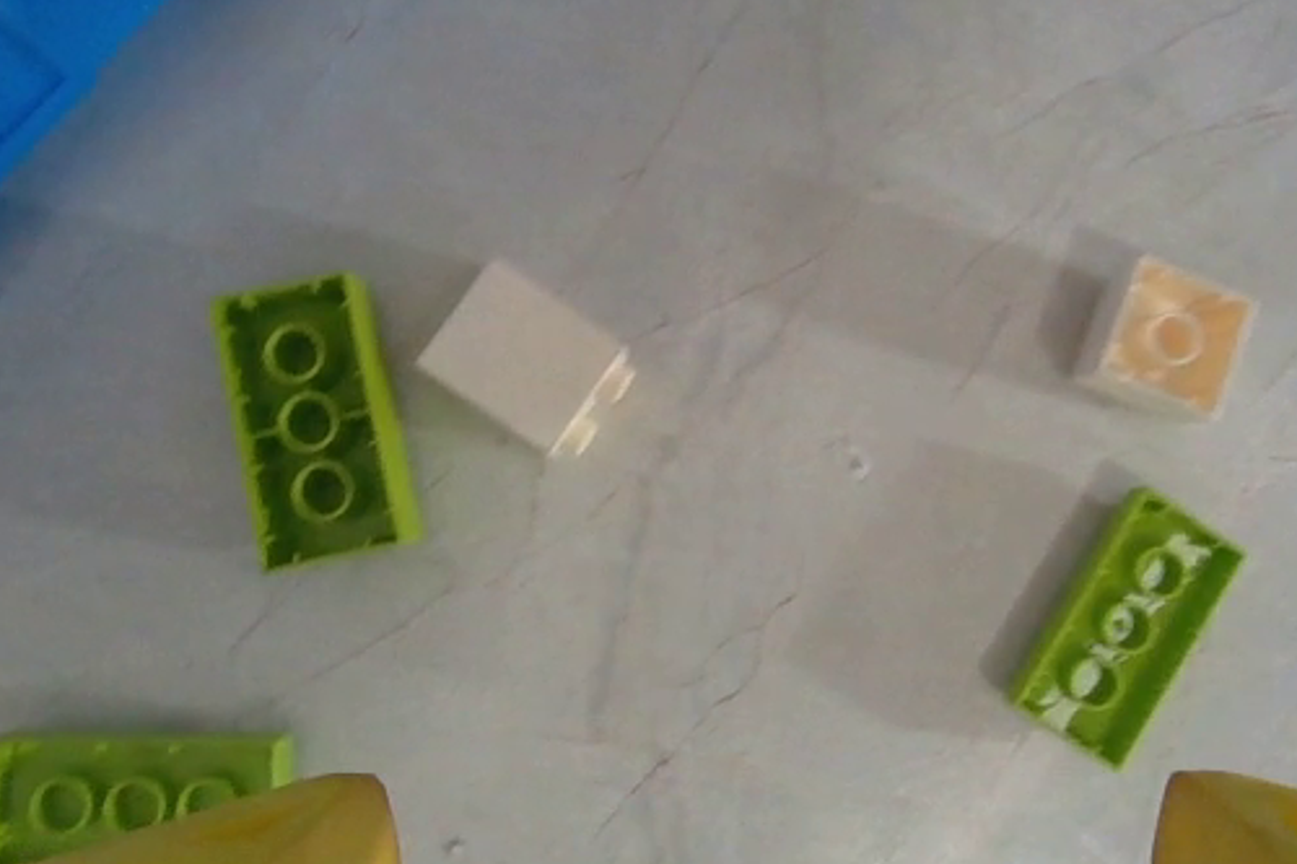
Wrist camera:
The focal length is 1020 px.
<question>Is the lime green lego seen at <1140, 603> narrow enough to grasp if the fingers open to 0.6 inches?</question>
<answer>no</answer>
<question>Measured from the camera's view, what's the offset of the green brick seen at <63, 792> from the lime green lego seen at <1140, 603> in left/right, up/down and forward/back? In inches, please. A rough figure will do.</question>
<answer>10 inches to the left, 2 inches down and 1 inch back</answer>
